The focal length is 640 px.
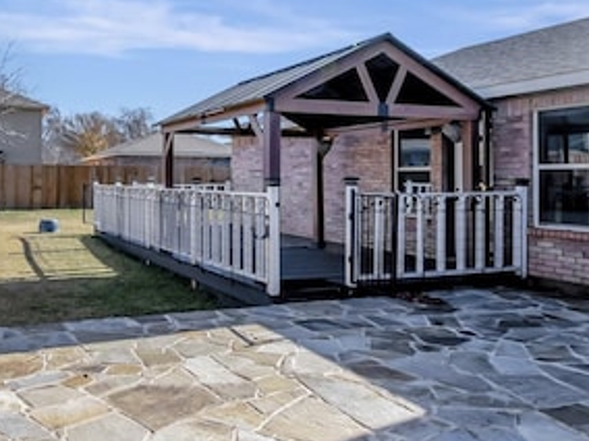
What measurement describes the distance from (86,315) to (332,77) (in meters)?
3.74

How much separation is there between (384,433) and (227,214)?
4181mm

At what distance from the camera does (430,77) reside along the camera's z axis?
7.82 m

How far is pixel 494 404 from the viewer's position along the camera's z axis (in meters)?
4.06

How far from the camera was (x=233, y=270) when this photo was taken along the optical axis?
287 inches

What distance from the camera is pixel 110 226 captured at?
12.4m

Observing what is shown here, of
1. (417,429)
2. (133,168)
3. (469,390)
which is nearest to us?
(417,429)

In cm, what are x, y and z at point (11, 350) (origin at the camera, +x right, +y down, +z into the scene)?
(-214, 99, 458)

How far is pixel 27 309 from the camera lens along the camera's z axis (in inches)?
250

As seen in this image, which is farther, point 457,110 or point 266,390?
point 457,110

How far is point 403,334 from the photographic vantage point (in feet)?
18.4

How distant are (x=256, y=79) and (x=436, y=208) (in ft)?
11.1

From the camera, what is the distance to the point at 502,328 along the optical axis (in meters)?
6.00

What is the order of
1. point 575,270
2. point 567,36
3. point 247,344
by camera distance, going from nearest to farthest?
point 247,344 → point 575,270 → point 567,36

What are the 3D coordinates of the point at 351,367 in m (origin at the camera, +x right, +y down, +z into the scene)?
(0.36, 1.00, 4.63)

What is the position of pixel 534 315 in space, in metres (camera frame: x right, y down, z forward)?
(2.15, 0.86, 6.54)

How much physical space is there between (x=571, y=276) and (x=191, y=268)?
436 centimetres

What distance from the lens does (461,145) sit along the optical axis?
8626mm

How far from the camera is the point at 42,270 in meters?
9.10

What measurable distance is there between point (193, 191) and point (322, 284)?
2.36 metres

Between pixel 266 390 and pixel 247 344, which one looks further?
pixel 247 344

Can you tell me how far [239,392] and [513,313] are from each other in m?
3.49

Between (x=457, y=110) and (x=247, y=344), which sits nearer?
(x=247, y=344)
